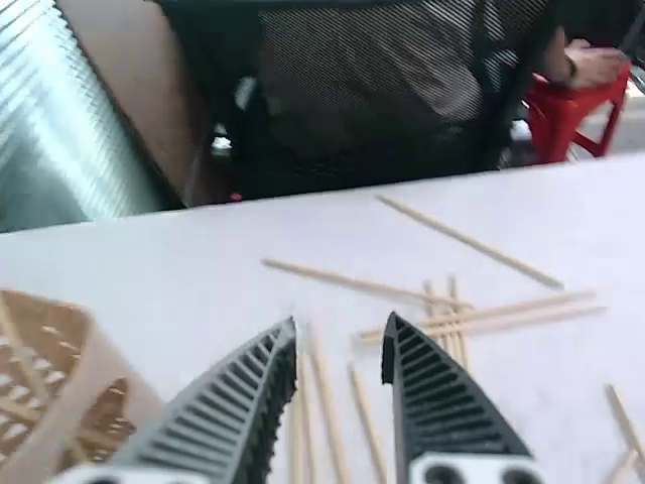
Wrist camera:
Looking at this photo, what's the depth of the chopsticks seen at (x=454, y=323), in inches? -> The range from the camera to the chopsticks seen at (x=454, y=323) is 13.5 in.
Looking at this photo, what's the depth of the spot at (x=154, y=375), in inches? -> The range from the camera to the spot at (x=154, y=375) is 13.3 in.
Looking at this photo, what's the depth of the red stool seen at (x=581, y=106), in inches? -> The range from the camera to the red stool seen at (x=581, y=106) is 38.2 in.
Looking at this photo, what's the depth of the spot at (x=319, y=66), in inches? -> The range from the camera to the spot at (x=319, y=66) is 22.6 in.
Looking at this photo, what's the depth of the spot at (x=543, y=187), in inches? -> The range from the camera to the spot at (x=543, y=187) is 16.2 in.
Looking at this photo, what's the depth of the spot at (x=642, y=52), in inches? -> The range from the camera to the spot at (x=642, y=52) is 38.0 in.
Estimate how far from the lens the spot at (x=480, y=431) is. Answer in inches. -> Seen from the camera, the spot at (x=480, y=431) lies at a depth of 3.3 in.
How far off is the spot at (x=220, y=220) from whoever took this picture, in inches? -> The scene depth at the spot at (x=220, y=220) is 16.7 in.
